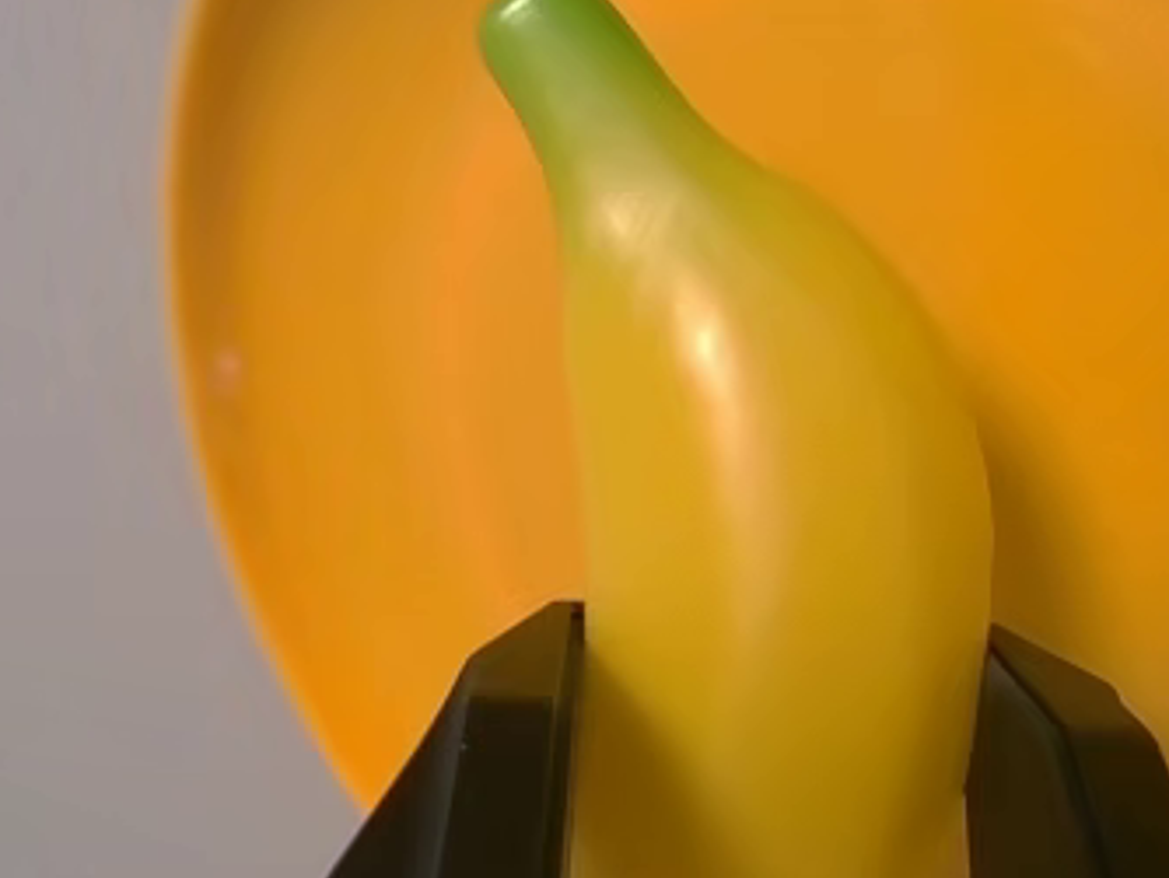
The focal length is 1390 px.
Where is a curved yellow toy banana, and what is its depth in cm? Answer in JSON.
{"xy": [782, 487], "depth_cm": 10.3}
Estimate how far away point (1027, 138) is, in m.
0.136
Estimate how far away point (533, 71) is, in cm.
10.6
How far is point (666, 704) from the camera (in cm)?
11.0
